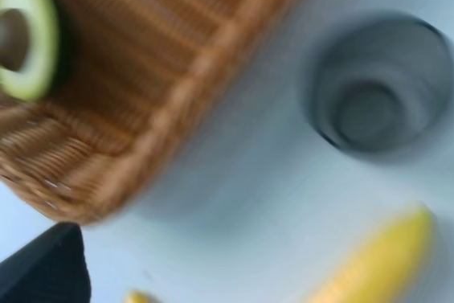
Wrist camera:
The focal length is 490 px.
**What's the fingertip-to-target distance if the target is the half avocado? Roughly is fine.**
257 mm

